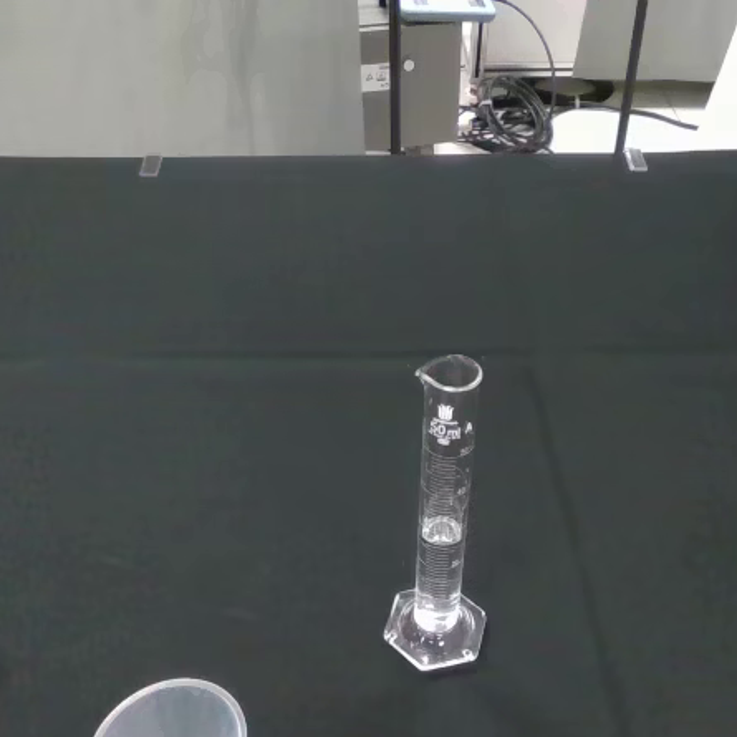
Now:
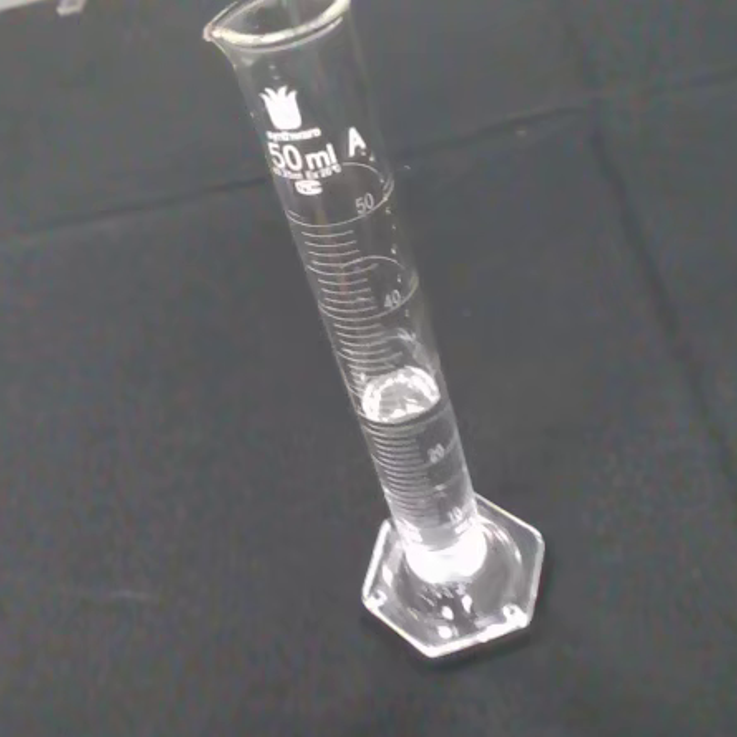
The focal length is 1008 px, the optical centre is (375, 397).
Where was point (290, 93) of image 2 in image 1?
[451, 408]
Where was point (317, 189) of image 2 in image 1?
[447, 443]
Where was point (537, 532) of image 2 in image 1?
[484, 613]
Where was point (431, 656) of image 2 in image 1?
[422, 670]
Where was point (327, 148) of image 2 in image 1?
[458, 429]
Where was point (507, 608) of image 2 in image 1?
[464, 651]
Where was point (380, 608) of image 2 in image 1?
[393, 641]
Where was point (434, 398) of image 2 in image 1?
[459, 536]
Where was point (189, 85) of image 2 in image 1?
[254, 261]
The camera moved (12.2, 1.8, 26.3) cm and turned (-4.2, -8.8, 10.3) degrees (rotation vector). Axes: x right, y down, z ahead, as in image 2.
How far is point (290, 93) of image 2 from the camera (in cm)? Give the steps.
Match in image 1: (451, 408)
Lens distortion: small
Corrected for the turn = (451, 408) rotated by (4.2, 8.8, -10.3) degrees = (603, 305)
Shift in x = 603 − 290 = 313 px
Pixels from centre = 603 − 375 = 228 px
Depth = (focal length × move right − pixels from centre × move ahead) ÷ shift = (1008 × 12.2 − 228 × 26.3) ÷ 313 = (12297.6 − 5996.4) ÷ 313 = 6301.2 ÷ 313 = 20.1 cm
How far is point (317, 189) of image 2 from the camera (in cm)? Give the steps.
Match in image 1: (447, 443)
Lens distortion: small
Corrected for the turn = (447, 443) rotated by (4.2, 8.8, -10.3) degrees = (605, 341)
Shift in x = 605 − 317 = 288 px
Pixels from centre = 605 − 375 = 230 px
Depth = (focal length × move right − pixels from centre × move ahead) ÷ shift = (1008 × 12.2 − 230 × 26.3) ÷ 288 = (12297.6 − 6049) ÷ 288 = 6248.6 ÷ 288 = 21.7 cm
